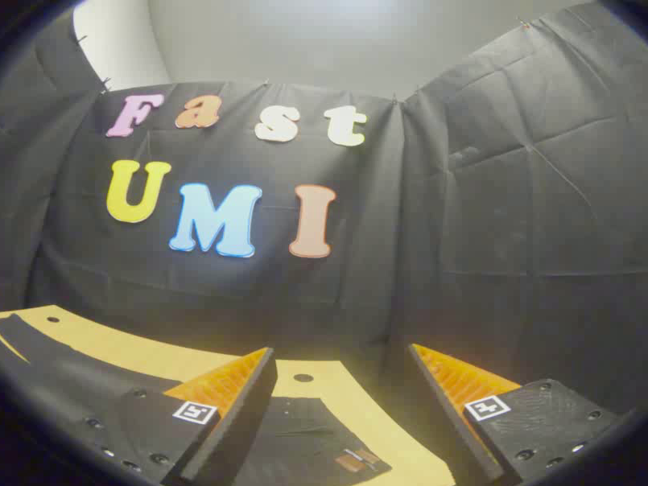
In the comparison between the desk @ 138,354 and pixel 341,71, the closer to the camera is the desk @ 138,354.
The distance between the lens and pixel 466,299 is 67cm.
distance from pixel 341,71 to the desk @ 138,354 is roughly 218cm
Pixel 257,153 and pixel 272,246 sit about 49cm from each other.
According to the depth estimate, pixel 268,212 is 106cm from the camera.
